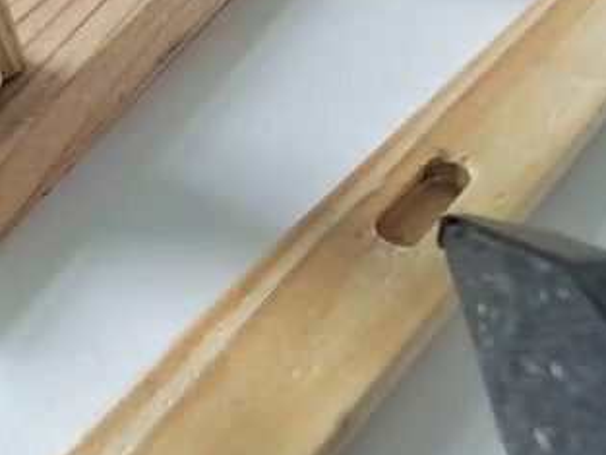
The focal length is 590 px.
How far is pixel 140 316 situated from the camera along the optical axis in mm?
135

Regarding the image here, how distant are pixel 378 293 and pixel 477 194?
36 millimetres

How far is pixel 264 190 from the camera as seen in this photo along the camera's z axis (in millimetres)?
158

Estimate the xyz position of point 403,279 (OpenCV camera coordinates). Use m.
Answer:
(0.021, 0.011, 0.130)

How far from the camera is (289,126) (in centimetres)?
17.0

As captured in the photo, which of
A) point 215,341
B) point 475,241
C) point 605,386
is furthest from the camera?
point 215,341

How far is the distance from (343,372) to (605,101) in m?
0.103

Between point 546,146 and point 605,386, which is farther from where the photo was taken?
point 546,146

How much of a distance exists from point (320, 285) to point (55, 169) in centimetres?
8.0

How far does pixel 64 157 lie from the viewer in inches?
6.04

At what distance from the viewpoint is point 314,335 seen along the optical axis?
0.121 m

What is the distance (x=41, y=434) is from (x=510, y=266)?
0.097 m

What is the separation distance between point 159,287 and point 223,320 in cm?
2.6

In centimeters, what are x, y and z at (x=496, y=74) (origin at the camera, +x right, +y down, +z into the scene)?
(5.1, -4.1, 16.3)

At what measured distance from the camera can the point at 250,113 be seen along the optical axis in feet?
0.565

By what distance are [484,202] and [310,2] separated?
10.1 centimetres

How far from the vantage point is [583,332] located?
6.9 centimetres

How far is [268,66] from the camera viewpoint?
0.602 feet

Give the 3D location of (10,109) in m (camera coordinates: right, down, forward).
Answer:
(-0.073, -0.030, 0.139)

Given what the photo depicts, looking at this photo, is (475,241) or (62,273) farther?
(62,273)

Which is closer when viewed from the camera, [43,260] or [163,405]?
[163,405]

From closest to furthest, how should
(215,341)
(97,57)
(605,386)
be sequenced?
(605,386) → (215,341) → (97,57)

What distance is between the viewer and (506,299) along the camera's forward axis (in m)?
0.085
